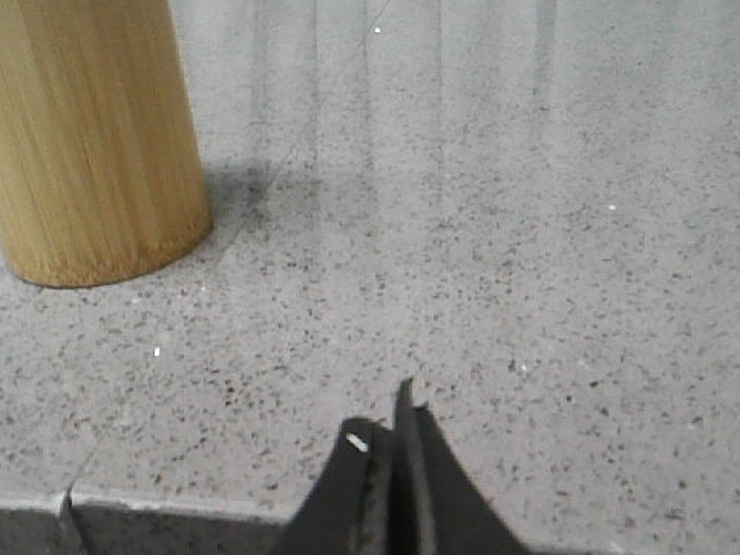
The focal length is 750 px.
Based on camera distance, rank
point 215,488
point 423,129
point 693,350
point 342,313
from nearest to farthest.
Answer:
point 215,488 < point 693,350 < point 342,313 < point 423,129

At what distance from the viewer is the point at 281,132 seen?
0.395 meters

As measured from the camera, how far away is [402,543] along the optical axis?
0.095m

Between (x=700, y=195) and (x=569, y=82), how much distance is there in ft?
0.484

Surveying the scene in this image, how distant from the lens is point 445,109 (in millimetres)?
407

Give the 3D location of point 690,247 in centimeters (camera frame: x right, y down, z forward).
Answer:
(11.5, -1.1, 27.3)

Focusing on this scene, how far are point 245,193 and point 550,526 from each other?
0.687 ft

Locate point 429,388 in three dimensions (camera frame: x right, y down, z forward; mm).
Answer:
(17, 32, 217)

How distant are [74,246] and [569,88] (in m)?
0.282

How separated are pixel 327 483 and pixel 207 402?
0.135 m

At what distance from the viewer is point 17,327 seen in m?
0.258

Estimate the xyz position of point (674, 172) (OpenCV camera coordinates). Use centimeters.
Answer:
(13.1, -4.5, 32.5)

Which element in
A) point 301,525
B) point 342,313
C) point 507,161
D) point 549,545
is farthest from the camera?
point 507,161

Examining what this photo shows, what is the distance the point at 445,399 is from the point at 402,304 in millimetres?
50

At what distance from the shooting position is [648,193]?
0.309 m

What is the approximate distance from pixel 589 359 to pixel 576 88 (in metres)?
0.242

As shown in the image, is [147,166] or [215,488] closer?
[215,488]

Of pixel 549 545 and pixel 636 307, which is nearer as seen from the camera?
pixel 549 545

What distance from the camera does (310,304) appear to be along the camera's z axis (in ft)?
0.849

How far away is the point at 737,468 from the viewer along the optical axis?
18.6 cm

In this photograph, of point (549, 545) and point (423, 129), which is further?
point (423, 129)

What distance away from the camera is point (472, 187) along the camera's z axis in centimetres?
32.5

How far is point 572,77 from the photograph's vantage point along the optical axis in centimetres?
43.7
